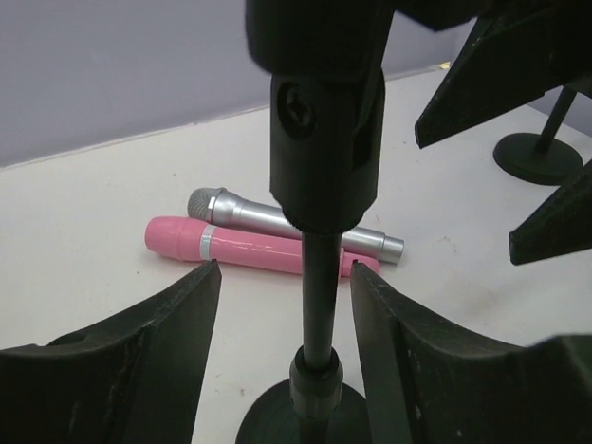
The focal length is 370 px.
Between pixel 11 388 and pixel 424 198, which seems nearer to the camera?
pixel 11 388

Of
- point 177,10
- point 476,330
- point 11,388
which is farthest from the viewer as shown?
point 177,10

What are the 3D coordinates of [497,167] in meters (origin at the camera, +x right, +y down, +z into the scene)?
(0.277, -0.075, 0.504)

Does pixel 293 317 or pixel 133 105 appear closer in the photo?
pixel 293 317

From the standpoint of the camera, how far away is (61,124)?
0.54 metres

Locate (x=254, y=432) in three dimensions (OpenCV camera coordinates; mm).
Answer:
(-29, 149, 261)

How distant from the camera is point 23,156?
1.784ft

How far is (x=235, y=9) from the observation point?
0.55 meters

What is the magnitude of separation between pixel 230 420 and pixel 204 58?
50.5 centimetres

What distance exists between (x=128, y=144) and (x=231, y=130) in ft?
0.52

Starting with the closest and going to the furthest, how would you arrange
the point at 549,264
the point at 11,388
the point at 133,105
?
the point at 11,388 → the point at 549,264 → the point at 133,105

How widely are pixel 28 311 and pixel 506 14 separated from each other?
43.4 centimetres

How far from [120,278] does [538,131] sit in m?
0.62

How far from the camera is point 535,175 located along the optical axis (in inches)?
18.57

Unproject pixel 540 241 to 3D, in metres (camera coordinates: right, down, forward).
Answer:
(0.080, 0.006, 0.120)

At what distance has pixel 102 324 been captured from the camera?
8.7 cm

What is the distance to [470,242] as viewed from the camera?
40.4 centimetres

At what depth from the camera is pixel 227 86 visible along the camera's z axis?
61.3 centimetres

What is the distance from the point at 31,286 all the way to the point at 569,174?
25.24 inches

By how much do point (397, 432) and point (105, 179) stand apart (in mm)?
518

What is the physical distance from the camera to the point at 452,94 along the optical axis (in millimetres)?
175

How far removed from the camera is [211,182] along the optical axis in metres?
0.49
